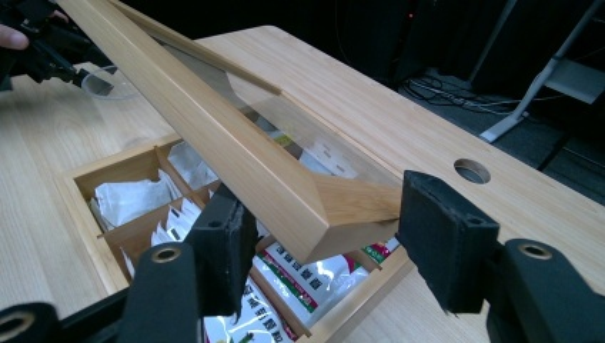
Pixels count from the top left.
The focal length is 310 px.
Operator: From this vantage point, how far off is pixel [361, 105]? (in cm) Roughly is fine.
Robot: Roughly 51 cm from the viewpoint.
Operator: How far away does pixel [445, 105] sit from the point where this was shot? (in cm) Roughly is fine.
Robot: Approximately 192 cm.
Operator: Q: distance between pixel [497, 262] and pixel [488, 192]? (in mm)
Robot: That's roughly 386 mm.
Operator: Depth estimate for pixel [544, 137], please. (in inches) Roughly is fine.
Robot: 70 in, roughly.
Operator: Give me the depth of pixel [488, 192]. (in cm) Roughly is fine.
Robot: Depth: 40 cm.
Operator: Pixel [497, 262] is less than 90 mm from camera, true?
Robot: yes
